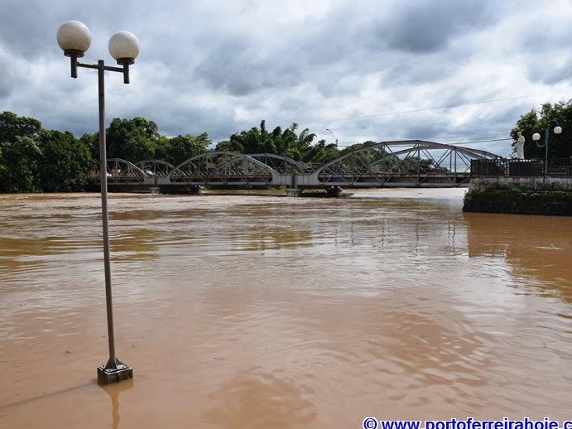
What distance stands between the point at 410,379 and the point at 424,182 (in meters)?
52.9

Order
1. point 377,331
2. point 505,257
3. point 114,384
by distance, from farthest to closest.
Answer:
point 505,257, point 377,331, point 114,384

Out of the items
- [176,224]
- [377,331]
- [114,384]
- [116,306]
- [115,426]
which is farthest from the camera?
[176,224]

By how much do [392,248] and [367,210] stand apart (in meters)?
21.7

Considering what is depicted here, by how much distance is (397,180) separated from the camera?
57.6 meters

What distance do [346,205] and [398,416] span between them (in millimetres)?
40164

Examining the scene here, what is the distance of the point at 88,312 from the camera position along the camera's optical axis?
288 inches

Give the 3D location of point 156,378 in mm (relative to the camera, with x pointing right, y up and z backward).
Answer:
(-1349, -1710, -4918)

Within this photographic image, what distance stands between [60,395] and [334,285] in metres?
5.49

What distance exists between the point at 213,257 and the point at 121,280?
129 inches

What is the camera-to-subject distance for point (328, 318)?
6873 mm

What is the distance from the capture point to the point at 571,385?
4.61m

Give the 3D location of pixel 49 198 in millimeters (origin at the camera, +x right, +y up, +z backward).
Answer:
(-29874, 2032, -59556)

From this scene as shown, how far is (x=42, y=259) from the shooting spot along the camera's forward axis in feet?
41.0

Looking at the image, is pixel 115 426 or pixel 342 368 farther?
pixel 342 368

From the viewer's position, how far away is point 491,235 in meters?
18.0

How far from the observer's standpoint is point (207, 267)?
11.2 metres

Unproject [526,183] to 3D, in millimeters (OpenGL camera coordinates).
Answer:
(14842, 1917, -28905)

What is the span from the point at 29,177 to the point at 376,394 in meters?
83.4

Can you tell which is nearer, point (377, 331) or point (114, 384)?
point (114, 384)

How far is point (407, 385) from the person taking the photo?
15.4ft

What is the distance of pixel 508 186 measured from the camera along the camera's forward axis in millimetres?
29537

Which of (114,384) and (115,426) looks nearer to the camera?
(115,426)
